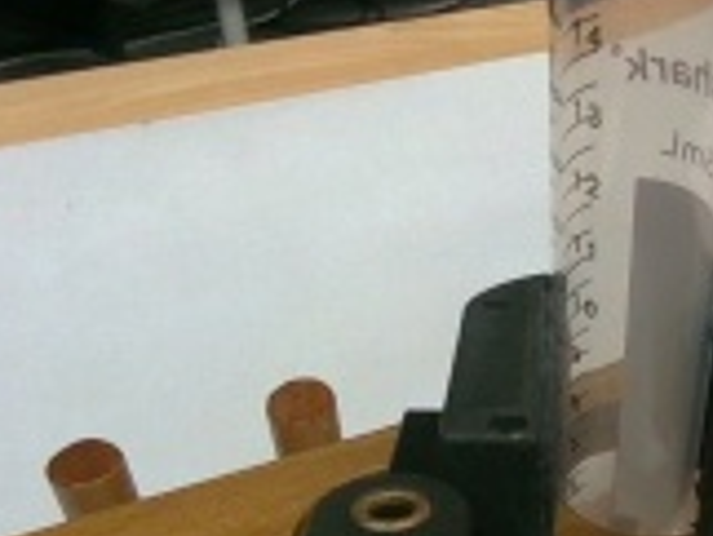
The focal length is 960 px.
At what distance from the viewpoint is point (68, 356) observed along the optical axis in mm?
268

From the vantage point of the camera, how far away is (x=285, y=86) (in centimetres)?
42.6

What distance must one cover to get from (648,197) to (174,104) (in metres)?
0.368

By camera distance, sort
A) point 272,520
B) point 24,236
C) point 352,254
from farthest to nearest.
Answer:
point 24,236
point 352,254
point 272,520

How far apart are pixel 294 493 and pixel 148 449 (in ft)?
0.444

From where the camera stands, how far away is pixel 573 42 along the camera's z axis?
0.218ft

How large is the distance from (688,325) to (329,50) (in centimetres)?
39.2

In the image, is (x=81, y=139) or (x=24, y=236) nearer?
(x=24, y=236)

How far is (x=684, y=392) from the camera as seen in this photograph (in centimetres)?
7.9

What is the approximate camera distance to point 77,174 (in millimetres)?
342

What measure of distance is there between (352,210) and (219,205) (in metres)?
0.042

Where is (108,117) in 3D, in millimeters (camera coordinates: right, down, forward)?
(-96, -59, 415)

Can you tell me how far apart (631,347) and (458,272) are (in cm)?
20.4

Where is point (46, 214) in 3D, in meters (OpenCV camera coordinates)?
(-0.094, -0.016, 0.324)

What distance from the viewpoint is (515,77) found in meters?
0.376

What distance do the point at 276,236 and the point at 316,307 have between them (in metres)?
0.038

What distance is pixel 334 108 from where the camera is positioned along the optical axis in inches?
14.41

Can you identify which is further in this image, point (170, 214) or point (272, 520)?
point (170, 214)

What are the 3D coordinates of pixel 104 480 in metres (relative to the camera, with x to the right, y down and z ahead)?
(-0.033, 0.029, 0.135)

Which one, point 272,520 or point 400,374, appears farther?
point 400,374

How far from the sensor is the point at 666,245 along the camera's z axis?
0.236 ft

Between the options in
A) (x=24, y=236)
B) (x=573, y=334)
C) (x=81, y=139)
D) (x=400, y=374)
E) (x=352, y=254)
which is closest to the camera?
(x=573, y=334)

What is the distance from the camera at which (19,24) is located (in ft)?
5.695
